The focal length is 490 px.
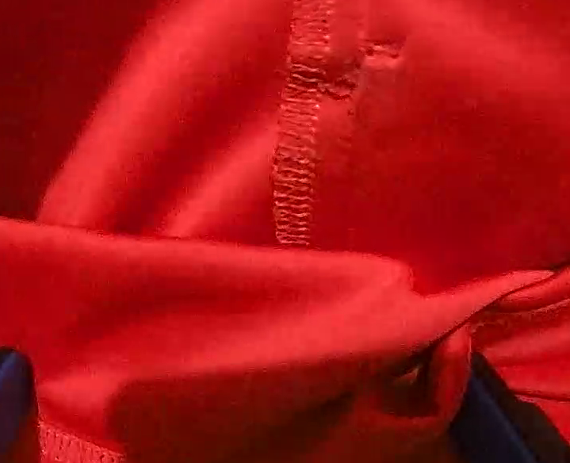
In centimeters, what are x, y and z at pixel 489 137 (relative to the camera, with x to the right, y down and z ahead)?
(4.1, -1.8, 8.9)

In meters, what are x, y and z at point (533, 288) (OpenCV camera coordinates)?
(0.058, 0.013, 0.103)

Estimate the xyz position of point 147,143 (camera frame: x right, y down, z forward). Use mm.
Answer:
(-29, -18, 98)

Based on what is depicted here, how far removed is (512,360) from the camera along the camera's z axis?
105 mm

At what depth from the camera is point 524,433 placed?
78 mm

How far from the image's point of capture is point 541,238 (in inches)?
3.97

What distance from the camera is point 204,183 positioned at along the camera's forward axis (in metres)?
0.103

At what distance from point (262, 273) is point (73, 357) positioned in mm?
49

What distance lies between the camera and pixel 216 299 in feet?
0.333

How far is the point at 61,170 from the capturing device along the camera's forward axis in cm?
10.6

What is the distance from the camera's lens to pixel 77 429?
0.332 ft

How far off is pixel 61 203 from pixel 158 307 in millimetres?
35

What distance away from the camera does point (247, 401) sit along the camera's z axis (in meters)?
0.095

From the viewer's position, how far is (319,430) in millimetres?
100

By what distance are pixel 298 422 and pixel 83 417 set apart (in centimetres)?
4.9

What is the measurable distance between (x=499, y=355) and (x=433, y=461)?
29mm
